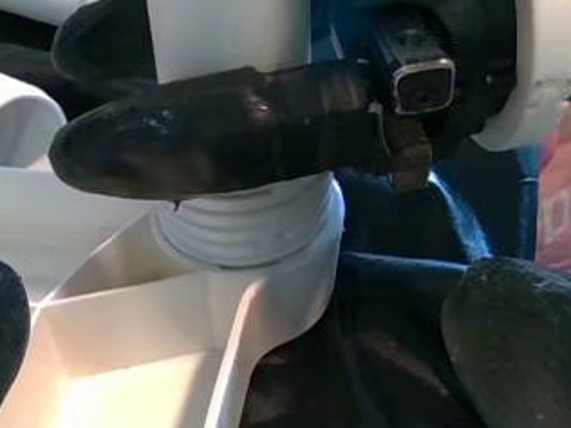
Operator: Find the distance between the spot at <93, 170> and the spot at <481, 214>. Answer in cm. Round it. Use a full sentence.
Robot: Measured point to point, the spot at <93, 170> and the spot at <481, 214> are 14 centimeters apart.
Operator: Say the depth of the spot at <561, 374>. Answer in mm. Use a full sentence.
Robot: From where the picture was taken, the spot at <561, 374> is about 82 millimeters away.
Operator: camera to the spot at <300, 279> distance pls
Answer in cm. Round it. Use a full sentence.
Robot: The spot at <300, 279> sits 19 centimeters from the camera.
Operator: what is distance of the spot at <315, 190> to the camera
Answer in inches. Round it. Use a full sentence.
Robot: From the viewpoint of this photo, the spot at <315, 190> is 7 inches away.
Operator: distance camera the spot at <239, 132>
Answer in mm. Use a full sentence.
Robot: The z-distance from the camera to the spot at <239, 132> is 146 millimeters.
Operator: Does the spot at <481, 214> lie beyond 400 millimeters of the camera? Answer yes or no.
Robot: No
